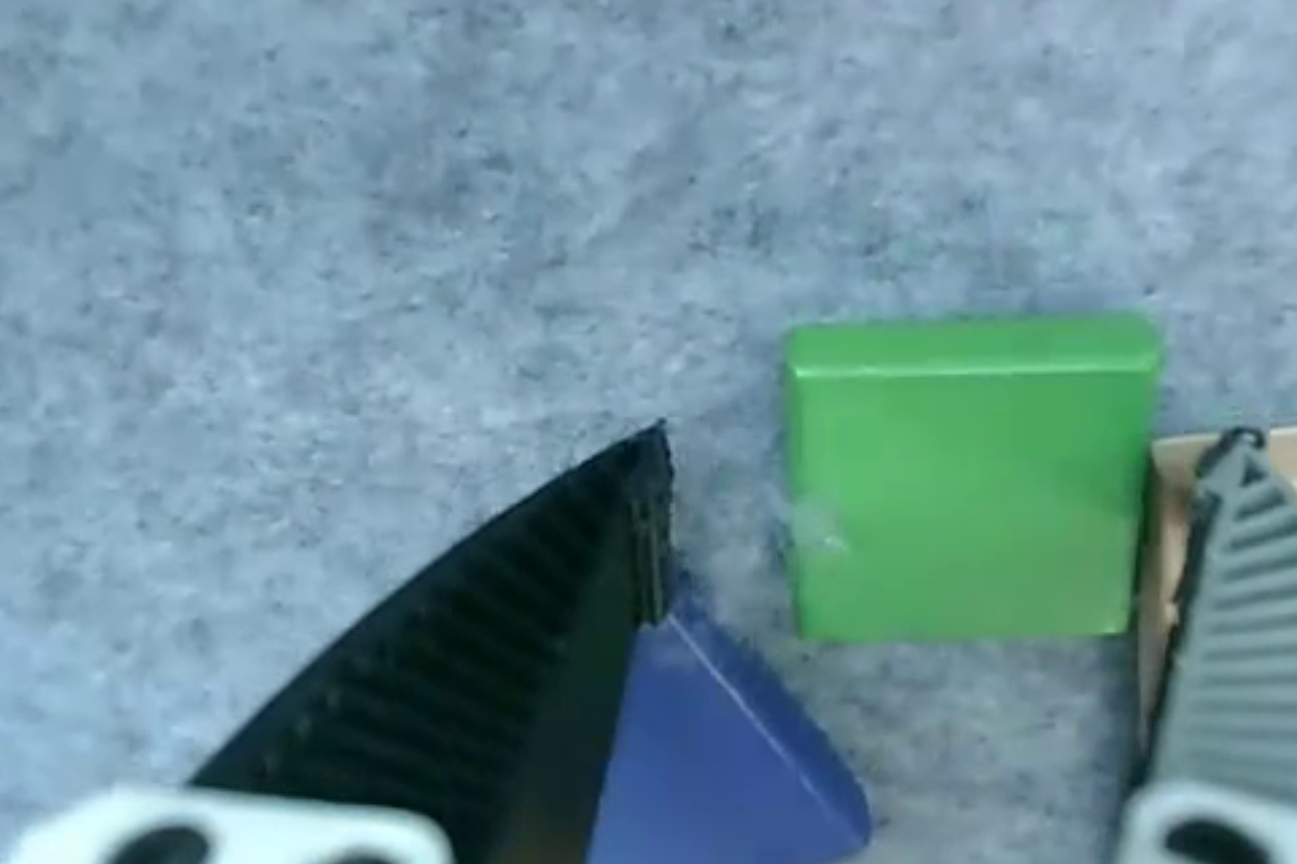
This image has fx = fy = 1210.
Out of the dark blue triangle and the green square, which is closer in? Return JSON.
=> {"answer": "green square"}
